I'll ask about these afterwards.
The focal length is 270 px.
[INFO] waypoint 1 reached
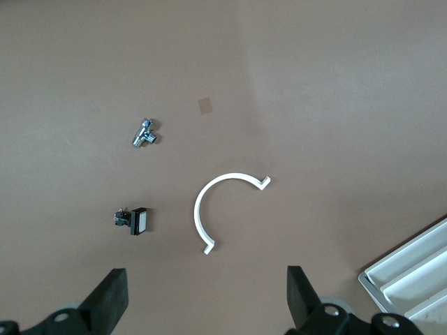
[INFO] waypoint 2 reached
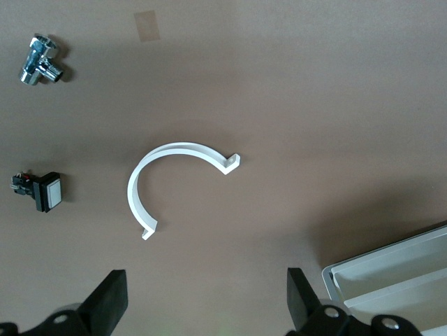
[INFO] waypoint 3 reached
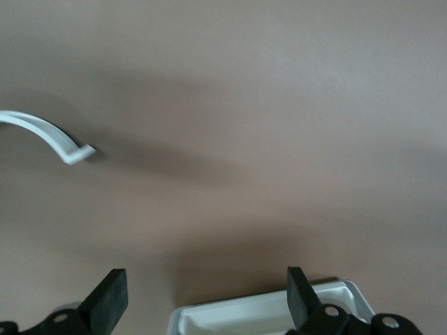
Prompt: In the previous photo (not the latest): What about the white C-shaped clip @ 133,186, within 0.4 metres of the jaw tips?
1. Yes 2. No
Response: 1. Yes

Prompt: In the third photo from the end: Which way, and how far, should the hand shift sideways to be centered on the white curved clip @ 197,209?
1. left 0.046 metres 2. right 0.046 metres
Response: 1. left 0.046 metres

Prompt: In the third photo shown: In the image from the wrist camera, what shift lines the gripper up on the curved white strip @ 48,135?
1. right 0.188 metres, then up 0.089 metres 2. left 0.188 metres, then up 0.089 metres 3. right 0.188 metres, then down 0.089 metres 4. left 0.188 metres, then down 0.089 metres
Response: 2. left 0.188 metres, then up 0.089 metres

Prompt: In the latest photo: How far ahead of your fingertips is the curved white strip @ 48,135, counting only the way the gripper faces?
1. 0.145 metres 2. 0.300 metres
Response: 1. 0.145 metres

